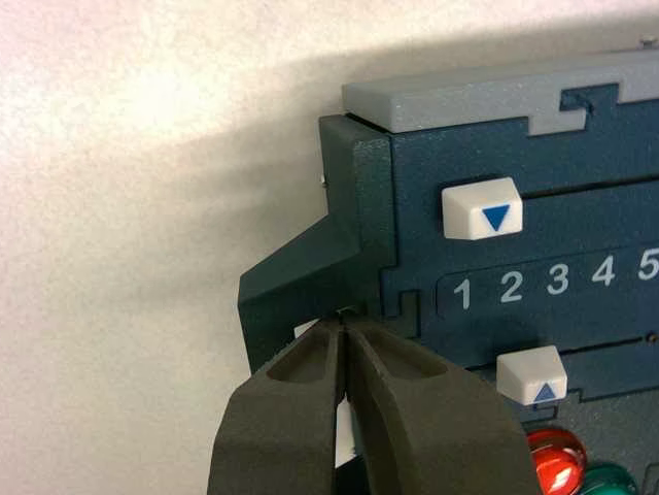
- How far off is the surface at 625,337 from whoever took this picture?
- 151 mm.
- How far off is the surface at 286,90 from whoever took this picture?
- 171 mm.
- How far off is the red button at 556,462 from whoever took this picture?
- 158 mm.
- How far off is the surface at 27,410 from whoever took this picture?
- 208 mm.
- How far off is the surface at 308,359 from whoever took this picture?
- 98 mm.
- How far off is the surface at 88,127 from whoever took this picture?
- 167 mm.
